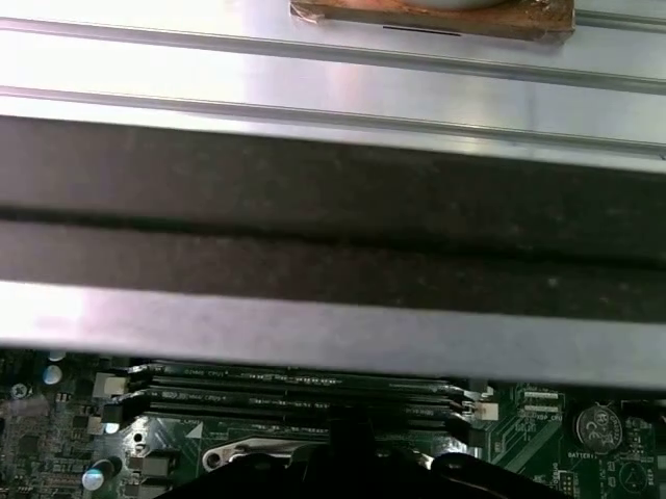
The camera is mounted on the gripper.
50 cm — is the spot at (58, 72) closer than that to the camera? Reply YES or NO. YES
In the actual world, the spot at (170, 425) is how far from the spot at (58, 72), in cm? 19.2 cm
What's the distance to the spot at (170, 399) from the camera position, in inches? 6.7 in
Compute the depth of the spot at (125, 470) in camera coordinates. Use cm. 16.6 cm
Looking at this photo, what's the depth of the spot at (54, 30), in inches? 8.6 in
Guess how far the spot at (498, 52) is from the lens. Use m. 0.232 m
